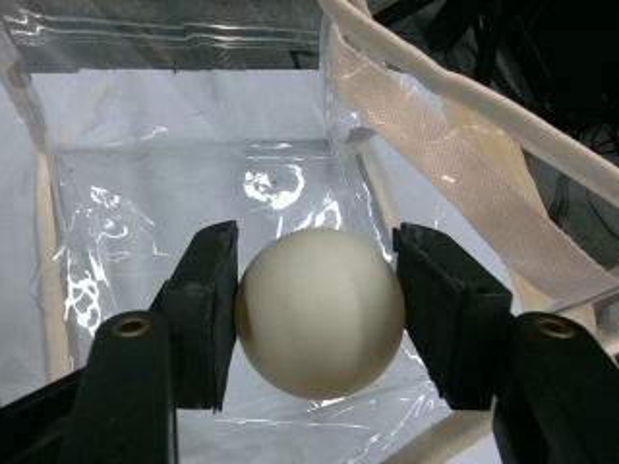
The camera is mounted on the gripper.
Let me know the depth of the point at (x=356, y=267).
3.5 inches.
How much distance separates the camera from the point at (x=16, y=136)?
10.7 inches.
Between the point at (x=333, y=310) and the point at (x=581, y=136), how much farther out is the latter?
52.7 inches.
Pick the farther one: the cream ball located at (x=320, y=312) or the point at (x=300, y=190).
The point at (x=300, y=190).
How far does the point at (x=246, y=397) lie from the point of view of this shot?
10.2 inches.
